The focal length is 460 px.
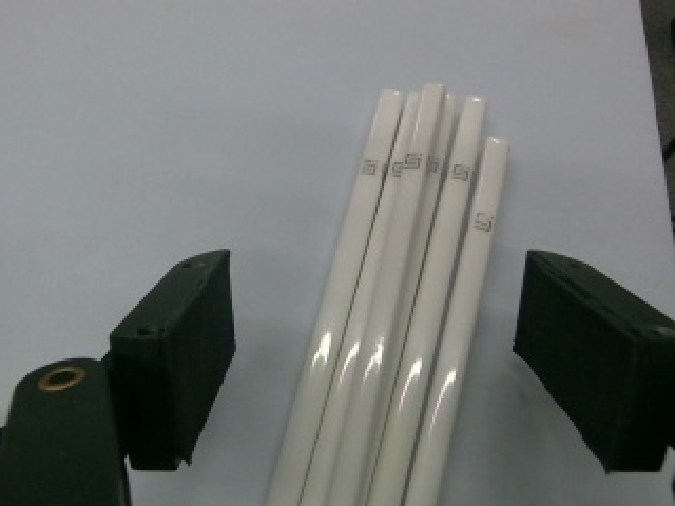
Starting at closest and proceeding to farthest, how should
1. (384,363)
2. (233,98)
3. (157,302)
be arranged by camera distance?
(157,302) < (384,363) < (233,98)

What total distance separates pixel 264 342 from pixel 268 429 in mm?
20

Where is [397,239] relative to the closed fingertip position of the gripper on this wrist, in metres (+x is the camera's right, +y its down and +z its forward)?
(0.006, -0.010, 0.001)

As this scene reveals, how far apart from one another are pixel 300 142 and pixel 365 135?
0.067 feet

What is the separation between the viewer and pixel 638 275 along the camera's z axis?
11.9 cm

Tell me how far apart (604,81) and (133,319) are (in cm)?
16.1

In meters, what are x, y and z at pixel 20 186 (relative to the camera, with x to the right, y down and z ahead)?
(-0.096, -0.020, 0.138)

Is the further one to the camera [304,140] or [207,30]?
[207,30]

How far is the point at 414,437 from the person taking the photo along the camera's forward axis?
0.10 meters

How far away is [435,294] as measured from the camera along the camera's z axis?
111 mm

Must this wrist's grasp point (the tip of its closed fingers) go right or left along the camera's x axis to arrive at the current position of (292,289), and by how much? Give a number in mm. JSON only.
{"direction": "left", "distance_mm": 21}

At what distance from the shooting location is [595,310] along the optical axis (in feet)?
0.23

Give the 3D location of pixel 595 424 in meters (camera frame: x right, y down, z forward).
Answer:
(0.041, 0.027, 0.072)

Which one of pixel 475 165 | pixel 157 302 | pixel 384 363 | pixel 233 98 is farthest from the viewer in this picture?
pixel 233 98

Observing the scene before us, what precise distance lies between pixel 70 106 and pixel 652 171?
0.609ft

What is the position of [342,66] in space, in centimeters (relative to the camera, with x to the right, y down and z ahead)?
(0.2, -6.5, 15.9)

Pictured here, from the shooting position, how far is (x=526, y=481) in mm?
98

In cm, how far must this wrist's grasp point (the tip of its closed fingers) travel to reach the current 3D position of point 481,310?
2.9

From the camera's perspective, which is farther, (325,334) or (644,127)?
(644,127)

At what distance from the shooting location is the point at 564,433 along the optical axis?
102 millimetres

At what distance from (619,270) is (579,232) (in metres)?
0.01

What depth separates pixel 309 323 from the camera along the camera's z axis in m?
0.12

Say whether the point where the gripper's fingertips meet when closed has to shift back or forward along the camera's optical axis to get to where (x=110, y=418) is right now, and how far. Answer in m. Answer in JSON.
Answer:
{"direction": "back", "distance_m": 0.055}

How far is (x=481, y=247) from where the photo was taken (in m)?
0.12

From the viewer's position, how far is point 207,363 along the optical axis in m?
0.08

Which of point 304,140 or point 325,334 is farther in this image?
point 304,140

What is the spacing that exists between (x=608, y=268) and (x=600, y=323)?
0.06 m
